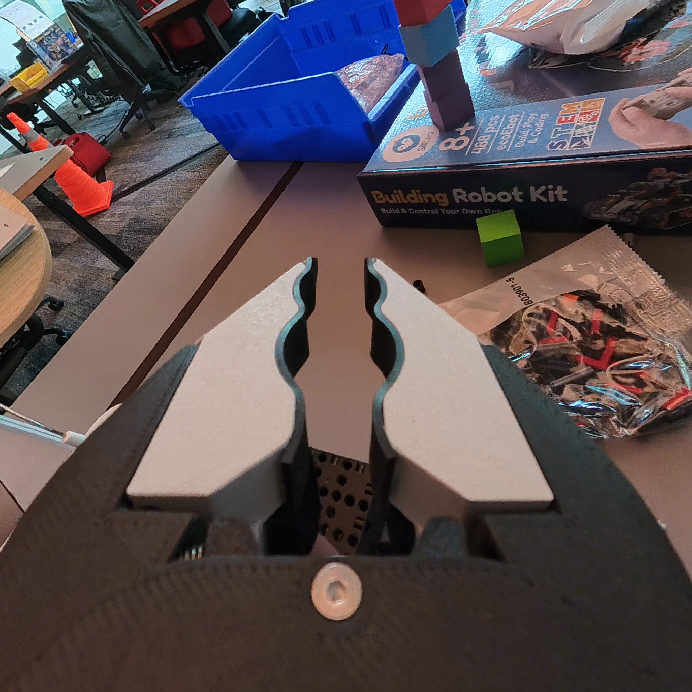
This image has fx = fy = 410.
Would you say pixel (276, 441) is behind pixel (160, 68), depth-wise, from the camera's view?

no

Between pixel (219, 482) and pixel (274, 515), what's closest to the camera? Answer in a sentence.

Pretty sure it's pixel (219, 482).

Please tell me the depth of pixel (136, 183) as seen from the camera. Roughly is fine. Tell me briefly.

Around 288 cm.

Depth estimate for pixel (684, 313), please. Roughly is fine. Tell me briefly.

Roughly 21 cm from the viewpoint.

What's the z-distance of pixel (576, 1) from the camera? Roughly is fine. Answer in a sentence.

Its depth is about 25 cm.

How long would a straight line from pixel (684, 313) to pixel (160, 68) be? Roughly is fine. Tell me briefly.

Just about 432 cm.

